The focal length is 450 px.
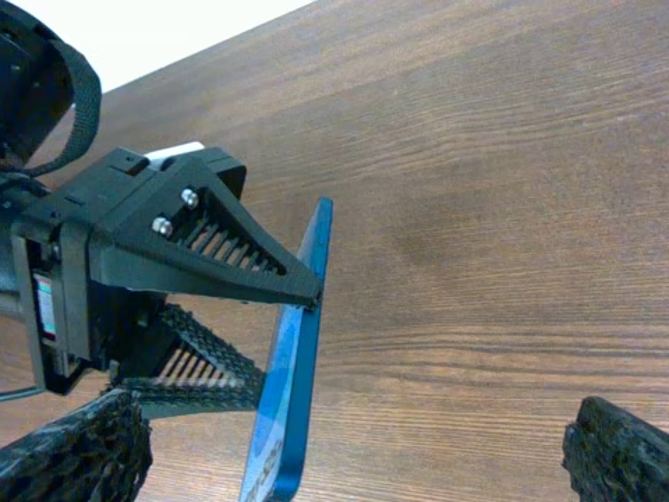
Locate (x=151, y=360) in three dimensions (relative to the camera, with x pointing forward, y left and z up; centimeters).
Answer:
(22.8, 9.0, -5.4)

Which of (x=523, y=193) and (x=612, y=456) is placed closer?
(x=612, y=456)

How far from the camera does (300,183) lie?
0.415 meters

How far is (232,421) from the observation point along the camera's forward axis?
354mm

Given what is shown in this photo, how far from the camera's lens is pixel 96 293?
0.168 metres

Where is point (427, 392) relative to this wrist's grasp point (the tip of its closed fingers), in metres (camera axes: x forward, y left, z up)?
(0.191, -0.054, -0.055)

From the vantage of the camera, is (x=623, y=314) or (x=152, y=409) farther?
(x=623, y=314)

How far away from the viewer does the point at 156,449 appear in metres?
0.382

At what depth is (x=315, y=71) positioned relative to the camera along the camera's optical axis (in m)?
0.469

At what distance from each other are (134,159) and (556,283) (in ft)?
0.783

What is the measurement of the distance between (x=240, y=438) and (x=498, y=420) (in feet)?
0.628

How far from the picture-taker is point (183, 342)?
24.4cm

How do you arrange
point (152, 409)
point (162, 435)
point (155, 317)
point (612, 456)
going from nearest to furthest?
point (612, 456)
point (152, 409)
point (155, 317)
point (162, 435)

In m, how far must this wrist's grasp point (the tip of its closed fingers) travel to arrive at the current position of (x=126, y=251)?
0.098

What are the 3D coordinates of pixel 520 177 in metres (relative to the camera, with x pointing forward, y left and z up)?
(0.308, -0.130, 0.051)

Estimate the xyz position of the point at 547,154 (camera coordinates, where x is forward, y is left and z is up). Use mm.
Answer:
(304, -148, 67)

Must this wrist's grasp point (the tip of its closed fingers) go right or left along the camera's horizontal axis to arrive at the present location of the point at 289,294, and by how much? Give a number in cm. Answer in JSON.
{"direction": "left", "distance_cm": 2.3}

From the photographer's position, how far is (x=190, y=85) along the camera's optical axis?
0.585m

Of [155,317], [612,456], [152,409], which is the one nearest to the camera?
[612,456]

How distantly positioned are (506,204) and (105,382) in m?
0.399

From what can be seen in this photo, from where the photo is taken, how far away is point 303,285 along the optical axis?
183mm

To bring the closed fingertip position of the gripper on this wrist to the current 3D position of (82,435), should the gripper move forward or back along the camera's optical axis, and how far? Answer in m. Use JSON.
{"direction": "back", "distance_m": 0.017}

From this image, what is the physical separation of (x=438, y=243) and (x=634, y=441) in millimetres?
253

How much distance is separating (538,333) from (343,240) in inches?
6.44

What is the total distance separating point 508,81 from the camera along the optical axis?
34.4cm
